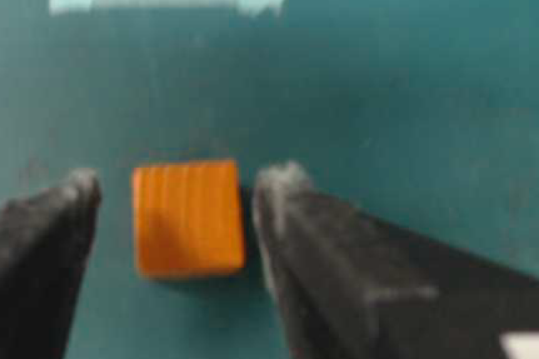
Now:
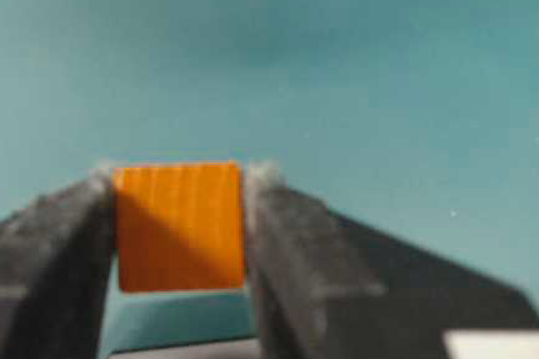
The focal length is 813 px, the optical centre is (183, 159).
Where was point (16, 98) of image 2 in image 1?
out of view
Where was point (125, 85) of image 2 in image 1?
out of view
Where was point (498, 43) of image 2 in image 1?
out of view
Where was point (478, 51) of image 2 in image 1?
out of view
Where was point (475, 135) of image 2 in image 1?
out of view
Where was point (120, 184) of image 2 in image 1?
moved
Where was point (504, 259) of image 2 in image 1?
out of view
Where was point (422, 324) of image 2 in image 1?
on the gripper
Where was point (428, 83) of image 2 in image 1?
out of view
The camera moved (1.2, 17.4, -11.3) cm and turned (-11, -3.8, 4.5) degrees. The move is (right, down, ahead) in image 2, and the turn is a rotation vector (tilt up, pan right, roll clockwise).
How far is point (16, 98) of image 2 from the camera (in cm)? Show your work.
Match in image 1: out of view, so can't triangulate
Depth ~ 31.3 cm
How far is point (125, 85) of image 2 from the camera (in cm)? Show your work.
Match in image 1: out of view, so can't triangulate
Depth ~ 31.1 cm
